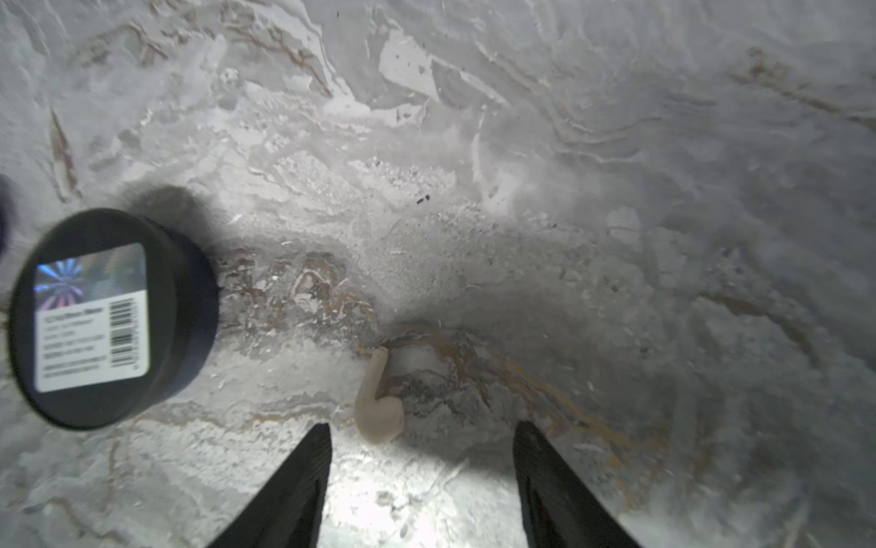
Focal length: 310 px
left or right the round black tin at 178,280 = Left.
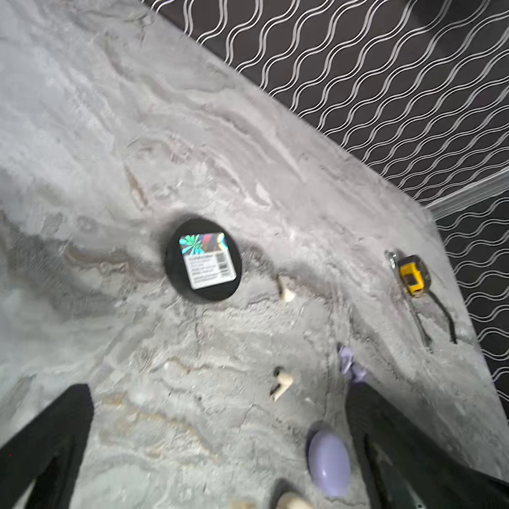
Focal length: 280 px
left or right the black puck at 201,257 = Left.
